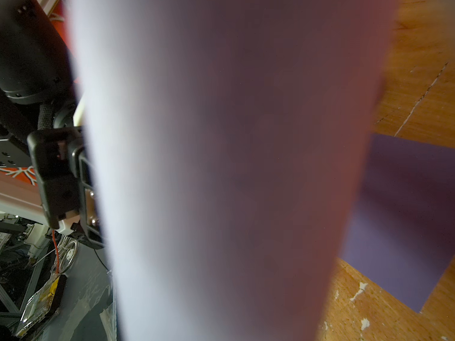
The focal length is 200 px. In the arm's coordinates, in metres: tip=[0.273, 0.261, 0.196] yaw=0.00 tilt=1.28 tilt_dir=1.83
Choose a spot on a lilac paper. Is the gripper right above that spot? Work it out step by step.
Lilac paper: at (429, 186)
Going straight down, the gripper lands at: (329, 322)
Offset right in the picture ≈ 0.128 m
Offset up in the picture ≈ 0.094 m
Picture right, in the arm's axes = (cos(yaw), sin(yaw)) = (cos(0.00), sin(0.00)) = (1.000, 0.000)
Picture up, in the arm's axes = (-sin(yaw), cos(yaw)) = (0.000, 1.000)
Move = offset right × picture right + offset up × picture up = 0.128 × (1.000, 0.000) + 0.094 × (0.000, 1.000) = (0.128, 0.094) m
Goal = tip + move = (0.273, 0.261) + (0.128, 0.094) = (0.401, 0.355) m
Distance to move = √(0.128² + 0.094²) = 0.159 m
Lined up (within 0.02 m)? 0.159 ≥ 0.02, so no
